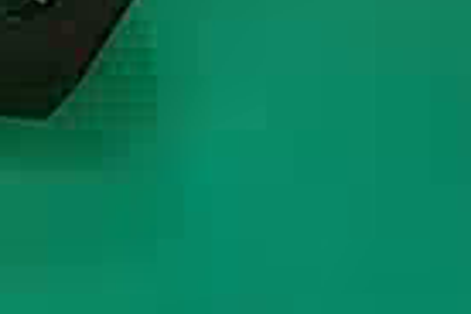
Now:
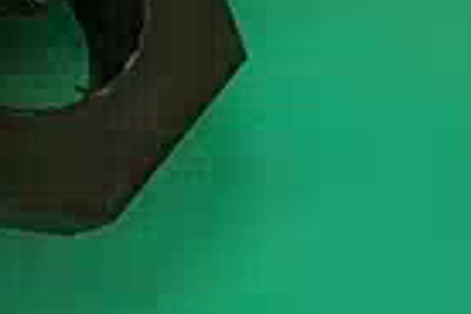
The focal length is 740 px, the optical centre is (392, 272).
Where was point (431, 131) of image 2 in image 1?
[289, 34]
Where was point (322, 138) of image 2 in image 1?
[208, 44]
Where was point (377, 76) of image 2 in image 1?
out of view
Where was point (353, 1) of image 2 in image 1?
out of view
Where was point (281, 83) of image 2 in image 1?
[171, 8]
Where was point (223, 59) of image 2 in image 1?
out of view
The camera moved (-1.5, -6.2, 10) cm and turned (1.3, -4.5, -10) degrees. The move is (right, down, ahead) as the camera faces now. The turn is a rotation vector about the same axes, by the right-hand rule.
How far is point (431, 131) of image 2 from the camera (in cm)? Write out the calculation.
Same point in image 1: (289, 34)
Lens distortion: small
With the camera's turn undone = (289, 34) rotated by (-1.3, 4.5, 10) degrees = (389, 45)
Parallax in y = 45 - 131 = -86 px
Pixels from centre = 45 - 272 = -227 px
Depth = (focal length * move down - pixels from centre * move ahead) / parallax = (740 * (-6.2) - (-227) * 10) / (-86) = (-4588 - (-2270)) / (-86) = -2318 / (-86) = 27.0 cm
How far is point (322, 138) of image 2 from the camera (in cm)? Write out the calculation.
Same point in image 1: (208, 44)
Lens distortion: small
With the camera's turn undone = (208, 44) rotated by (-1.3, 4.5, 10) degrees = (309, 42)
Parallax in y = 42 - 138 = -96 px
Pixels from centre = 42 - 272 = -230 px
Depth = (focal length * move down - pixels from centre * move ahead) / parallax = (740 * (-6.2) - (-230) * 10) / (-96) = (-4588 - (-2300)) / (-96) = -2288 / (-96) = 23.8 cm
